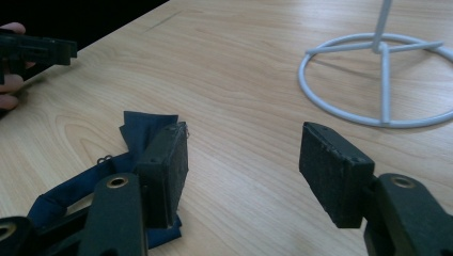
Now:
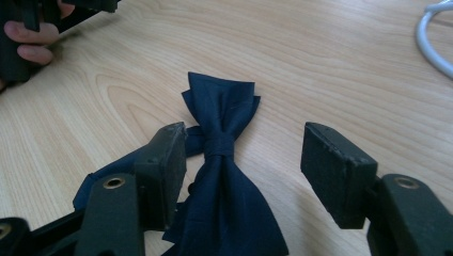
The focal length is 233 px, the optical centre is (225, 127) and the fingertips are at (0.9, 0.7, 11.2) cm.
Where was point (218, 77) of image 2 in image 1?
[148, 113]
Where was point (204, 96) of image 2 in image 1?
[134, 129]
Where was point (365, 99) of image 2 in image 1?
[257, 122]
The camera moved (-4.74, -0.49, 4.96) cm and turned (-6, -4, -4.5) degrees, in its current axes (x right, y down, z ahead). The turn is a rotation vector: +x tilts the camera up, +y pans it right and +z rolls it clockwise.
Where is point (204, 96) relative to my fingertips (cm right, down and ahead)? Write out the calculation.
Match in image 1: (134, 129)
Lens distortion: small
Without the rotation = (134, 129) rotated by (6, 4, 4.5) degrees = (153, 98)
Disparity in x = 153 − 204 = -51 px
Pixels from centre = 153 − 225 = -72 px
Depth = (focal length × move right − pixels from centre × move ahead) / disparity = (233 × (-4.74) − (-72) × 4.96) / (-51) = (-1104.42 − (-357.12)) / (-51) = -747.3 / (-51) = 14.7 cm
Right of the camera = (x − centre x) × depth / focal length = (204 − 225) × 14.7 / 233 = -1.3 cm
Down from the camera = (y − centre y) × depth / focal length = (96 − 127) × 14.7 / 233 = -2.0 cm
From the fingertips = (right, down, depth) − fingertips = (-1.3, -2.0, 14.7) − (0.9, 0.7, 11.2) = (-2.2, -2.7, 3.5) cm
Between the fingers? no
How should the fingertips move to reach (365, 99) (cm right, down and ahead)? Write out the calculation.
Match in image 1: (257, 122)
Lens distortion: small
Without the rotation = (257, 122) rotated by (6, 4, 4.5) degrees = (275, 100)
Disparity in x = 275 − 365 = -90 px
Pixels from centre = 275 − 225 = 50 px
Depth = (focal length × move right − pixels from centre × move ahead) / disparity = (233 × (-4.74) − 50 × 4.96) / (-90) = (-1104.42 − 248) / (-90) = -1352.42 / (-90) = 15.0 cm
Right of the camera = (x − centre x) × depth / focal length = (365 − 225) × 15.0 / 233 = 9.0 cm
Down from the camera = (y − centre y) × depth / focal length = (99 − 127) × 15.0 / 233 = -1.8 cm
From the fingertips = (right, down, depth) − fingertips = (9.0, -1.8, 15.0) − (0.9, 0.7, 11.2) = (8.1, -2.5, 3.8) cm
Between the fingers? no
